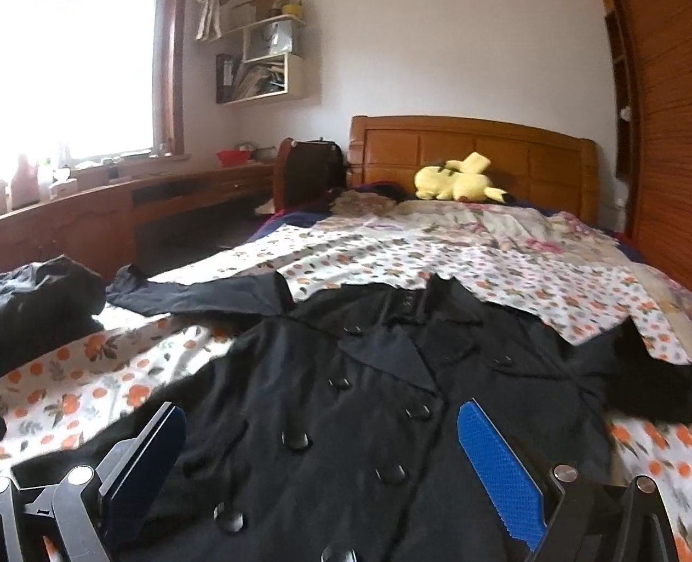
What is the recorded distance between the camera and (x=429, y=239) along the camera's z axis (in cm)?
111.4

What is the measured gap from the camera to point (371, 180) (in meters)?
1.939

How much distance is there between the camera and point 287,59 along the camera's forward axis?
5.834 ft

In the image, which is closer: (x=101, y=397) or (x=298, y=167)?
(x=101, y=397)

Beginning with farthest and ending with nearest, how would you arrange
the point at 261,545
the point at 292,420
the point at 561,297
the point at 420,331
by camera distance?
the point at 561,297
the point at 420,331
the point at 292,420
the point at 261,545

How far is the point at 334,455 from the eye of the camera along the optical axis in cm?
27.0

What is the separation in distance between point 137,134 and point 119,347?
5.813 feet

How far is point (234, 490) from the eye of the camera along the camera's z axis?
0.225 meters

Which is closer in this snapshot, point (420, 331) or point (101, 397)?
point (101, 397)

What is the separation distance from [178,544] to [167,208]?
4.702 ft

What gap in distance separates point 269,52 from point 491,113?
1.433 meters

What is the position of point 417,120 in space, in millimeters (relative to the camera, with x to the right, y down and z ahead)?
(435, -955, 1816)

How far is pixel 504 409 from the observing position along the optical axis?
1.072ft

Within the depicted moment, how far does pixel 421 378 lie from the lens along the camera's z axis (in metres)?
0.385

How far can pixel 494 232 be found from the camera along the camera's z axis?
1.262 m

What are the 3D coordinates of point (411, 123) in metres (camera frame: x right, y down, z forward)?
(0.397, -0.940, 1.832)

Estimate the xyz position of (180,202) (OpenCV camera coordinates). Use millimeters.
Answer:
(-752, -375, 1391)

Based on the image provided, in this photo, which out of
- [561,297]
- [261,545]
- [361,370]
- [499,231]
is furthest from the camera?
[499,231]

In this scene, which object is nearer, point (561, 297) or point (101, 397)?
point (101, 397)

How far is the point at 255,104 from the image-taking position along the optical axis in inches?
85.03

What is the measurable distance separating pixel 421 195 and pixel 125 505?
1737 mm

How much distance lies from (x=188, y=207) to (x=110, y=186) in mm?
432

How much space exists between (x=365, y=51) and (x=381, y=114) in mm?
459
